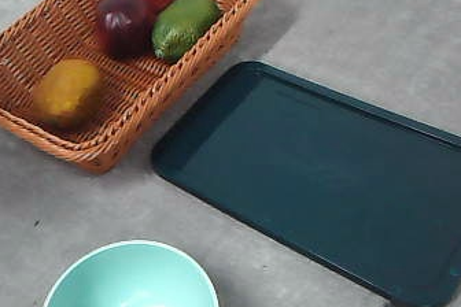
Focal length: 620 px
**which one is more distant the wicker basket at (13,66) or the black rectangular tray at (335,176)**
The wicker basket is more distant.

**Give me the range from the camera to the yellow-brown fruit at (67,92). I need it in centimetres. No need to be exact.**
Looks like 55cm.

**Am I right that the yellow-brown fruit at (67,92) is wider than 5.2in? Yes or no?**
No.

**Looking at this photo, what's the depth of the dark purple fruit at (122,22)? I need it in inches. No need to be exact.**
Close to 23in.

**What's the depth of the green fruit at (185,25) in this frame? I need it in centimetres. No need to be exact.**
I'd estimate 58cm.

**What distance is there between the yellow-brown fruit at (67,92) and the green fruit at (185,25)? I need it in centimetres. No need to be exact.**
13cm or so.

